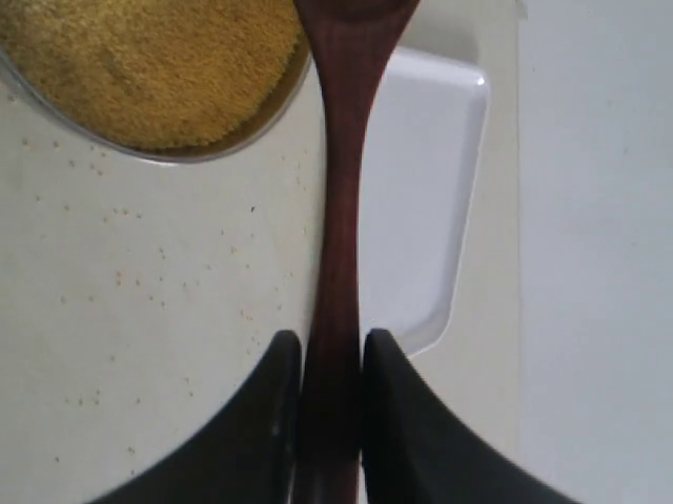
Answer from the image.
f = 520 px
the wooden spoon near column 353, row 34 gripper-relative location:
right 0.5 cm, up 7.2 cm, forward 1.1 cm
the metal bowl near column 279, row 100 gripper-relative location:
left 2.2 cm, up 4.6 cm, forward 13.3 cm
